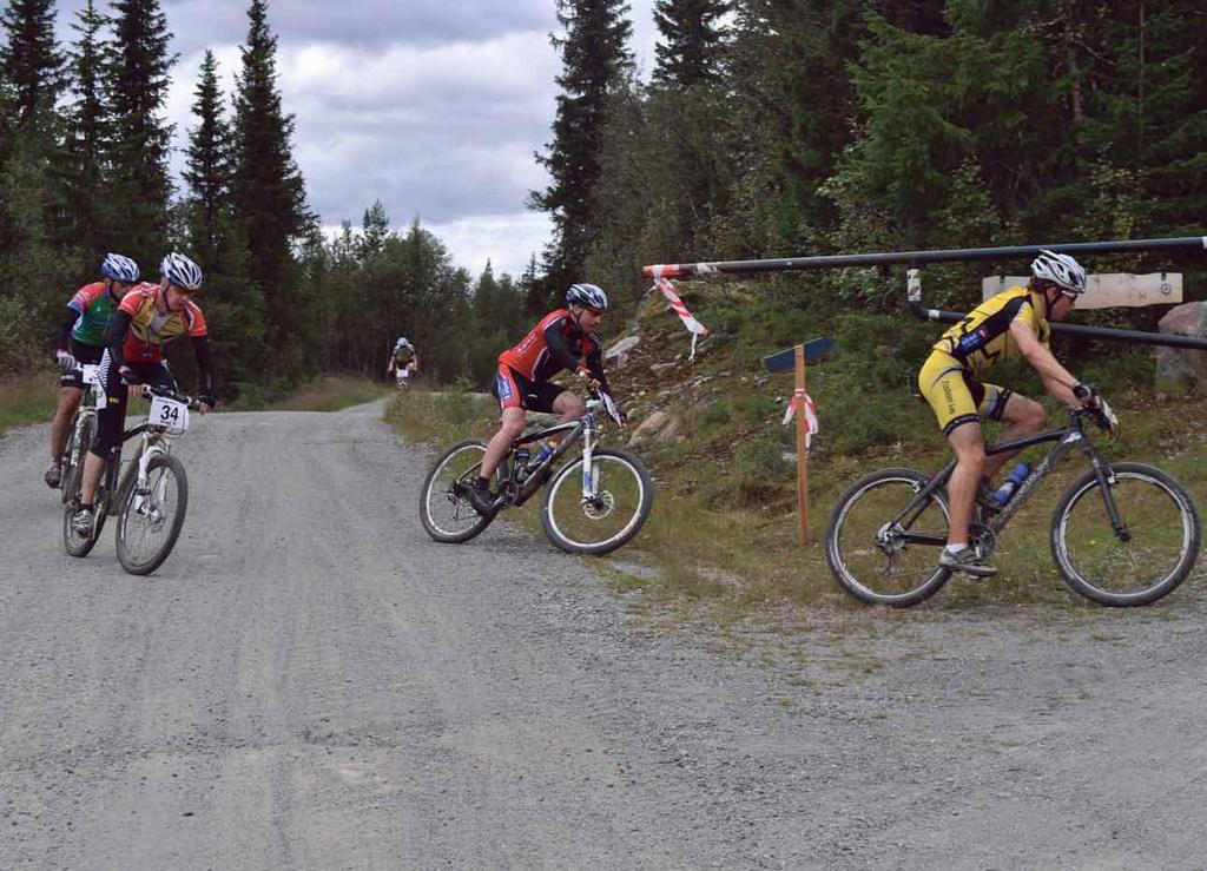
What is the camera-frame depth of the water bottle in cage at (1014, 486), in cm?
736.3
